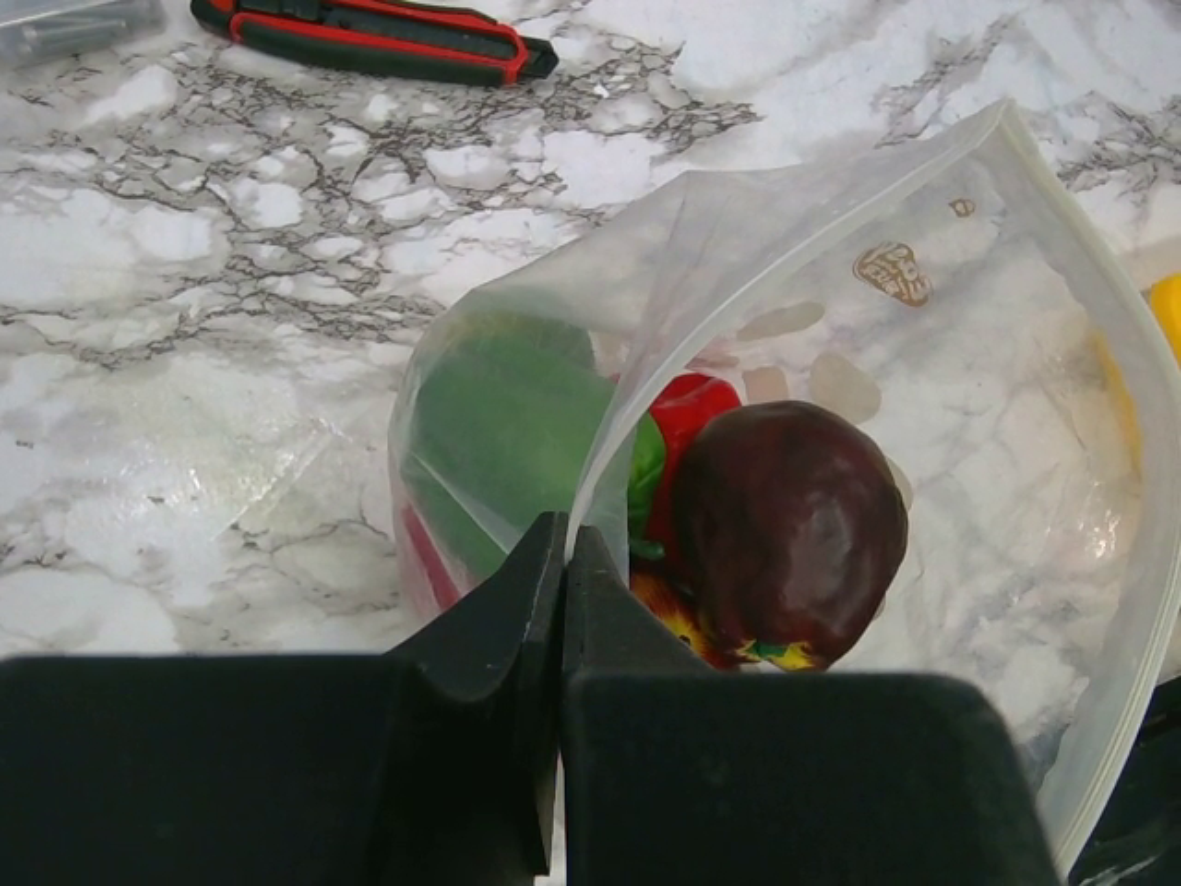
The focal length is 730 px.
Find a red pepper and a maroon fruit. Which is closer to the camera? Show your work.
Red pepper: pixel (694, 397), depth ~ 25.2 cm
Maroon fruit: pixel (788, 512), depth ~ 19.7 cm
Depths: 19.7 < 25.2
Closer to the camera: maroon fruit
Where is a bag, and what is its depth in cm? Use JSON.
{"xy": [925, 290], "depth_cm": 41.4}
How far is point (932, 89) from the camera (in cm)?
42.8
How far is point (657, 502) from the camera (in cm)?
23.1
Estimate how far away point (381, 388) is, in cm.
33.1
